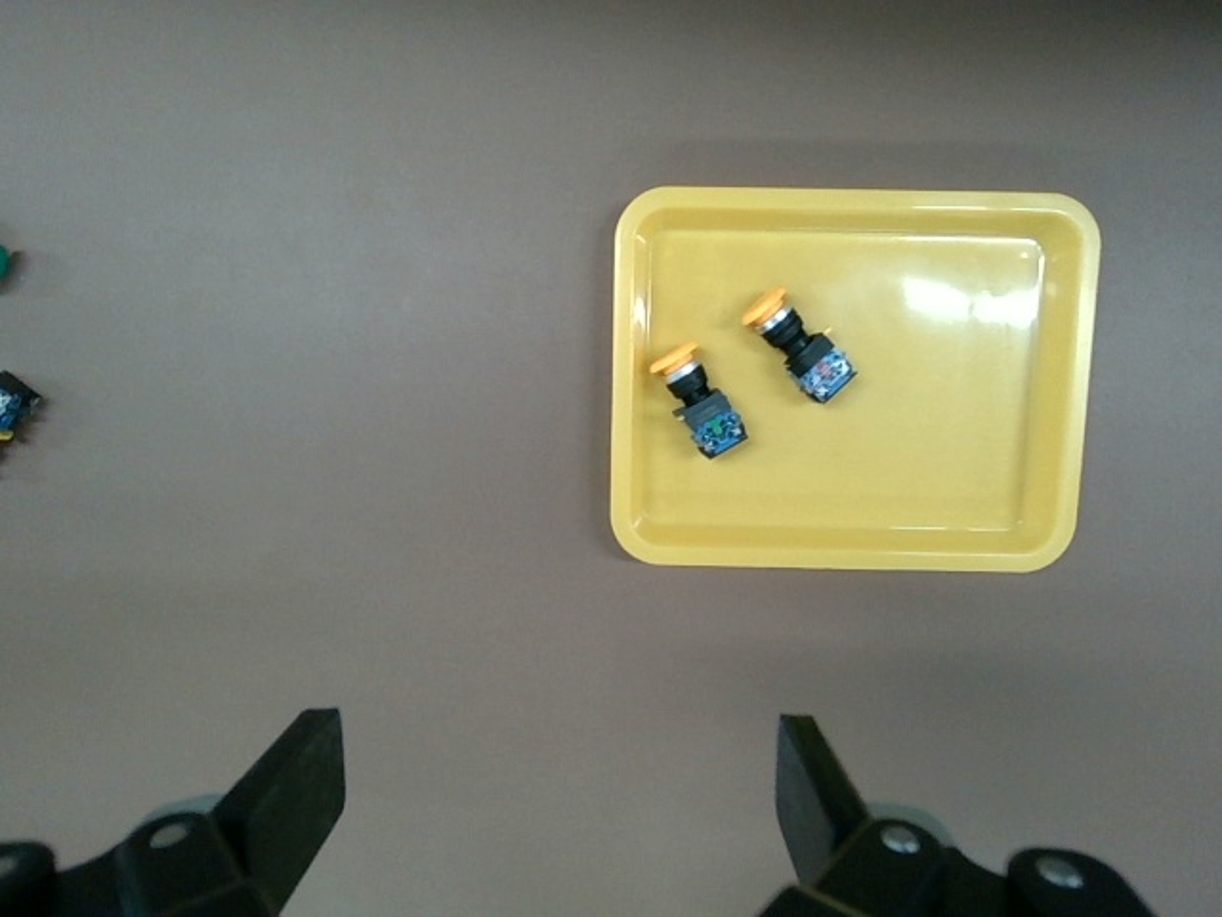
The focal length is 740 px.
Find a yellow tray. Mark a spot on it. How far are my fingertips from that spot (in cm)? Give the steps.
Where the fingertips would meet: at (567, 730), depth ≈ 16.4 cm
Yellow tray: at (993, 516), depth ≈ 55.6 cm
Forward = object depth - fingertip depth = 55.6 - 16.4 = 39.2 cm
Right of the fingertips ≈ 29.7 cm
Down from the fingertips ≈ -1.8 cm
Straight-line distance = sqrt(forward^2 + right^2 + down^2) = sqrt(39.2^2 + 29.7^2 + (-1.8)^2) = 49.2 cm
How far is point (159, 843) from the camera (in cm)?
10.3
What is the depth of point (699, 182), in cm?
53.1
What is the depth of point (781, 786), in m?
0.14
